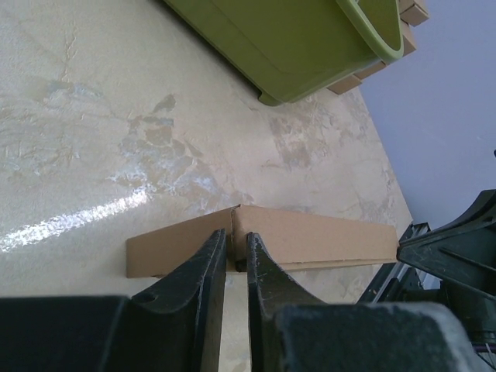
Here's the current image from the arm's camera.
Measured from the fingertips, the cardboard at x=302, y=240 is 5 centimetres away.
